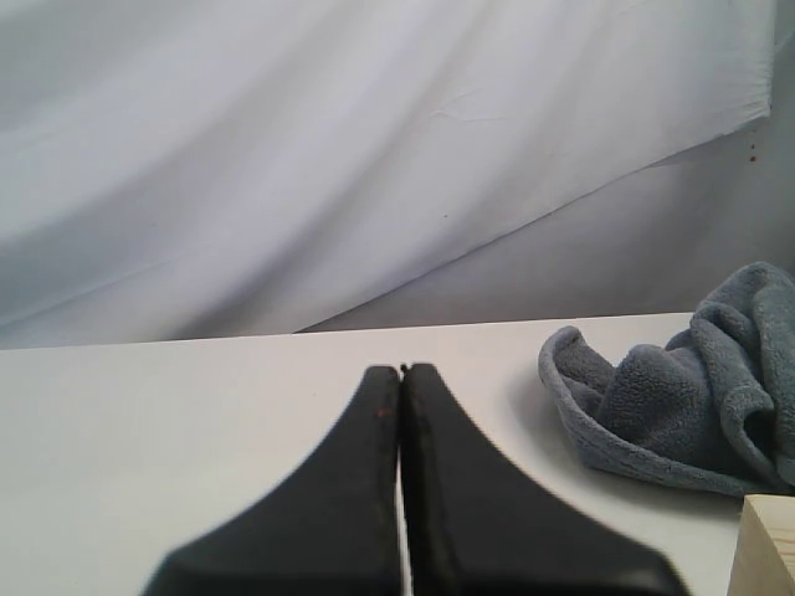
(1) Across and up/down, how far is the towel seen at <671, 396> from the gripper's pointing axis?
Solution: Go 147 mm to the right and 109 mm down.
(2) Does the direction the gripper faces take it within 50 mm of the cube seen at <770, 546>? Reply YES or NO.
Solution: NO
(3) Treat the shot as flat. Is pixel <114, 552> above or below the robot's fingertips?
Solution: Pixel <114, 552> appears below the robot's fingertips in the shot.
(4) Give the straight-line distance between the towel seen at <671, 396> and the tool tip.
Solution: The towel seen at <671, 396> is 261 mm away.
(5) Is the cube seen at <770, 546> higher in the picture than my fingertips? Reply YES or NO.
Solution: NO.
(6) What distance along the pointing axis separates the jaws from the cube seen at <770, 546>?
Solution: 46 mm in the pointing direction.
